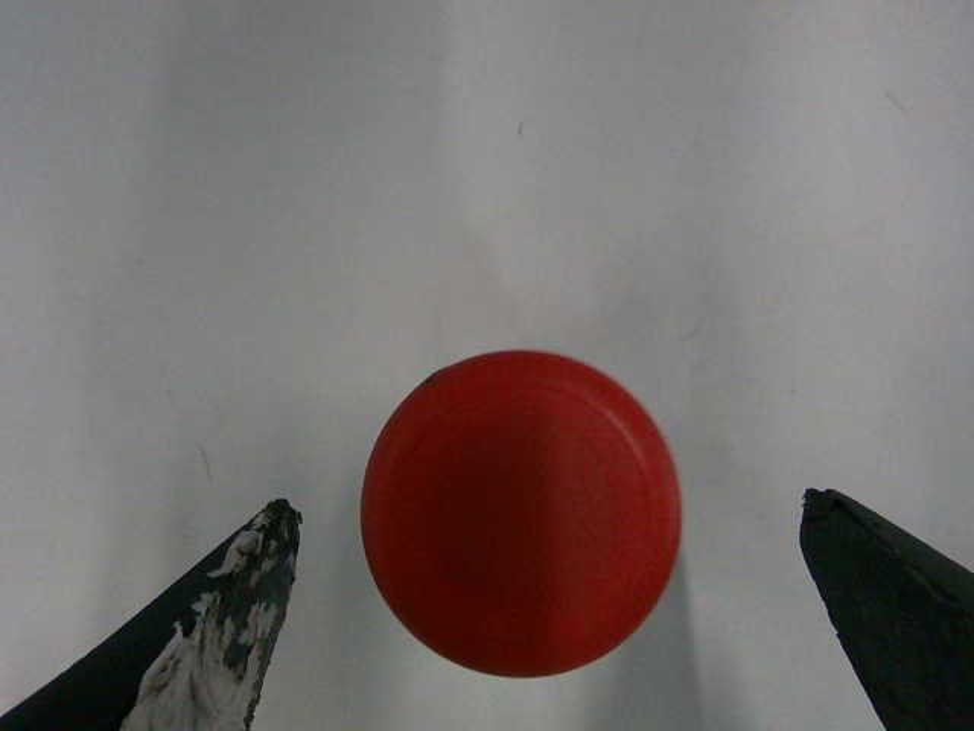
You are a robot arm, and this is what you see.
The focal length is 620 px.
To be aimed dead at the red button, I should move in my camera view up.
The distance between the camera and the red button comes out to 7.8 centimetres.
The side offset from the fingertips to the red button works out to 0.7 centimetres left.
